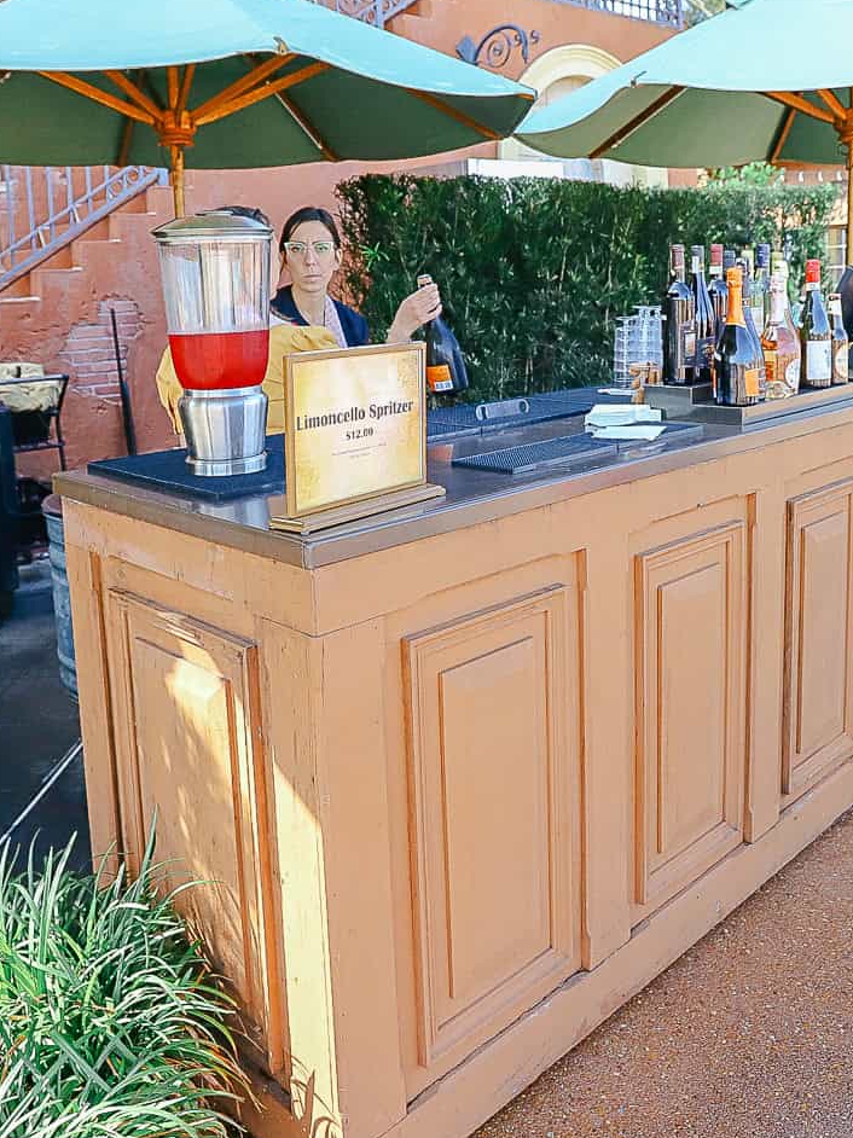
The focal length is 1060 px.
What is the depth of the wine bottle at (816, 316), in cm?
287.5
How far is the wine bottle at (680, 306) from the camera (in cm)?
278.9
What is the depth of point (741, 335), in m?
2.545
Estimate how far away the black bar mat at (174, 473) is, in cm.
198.2
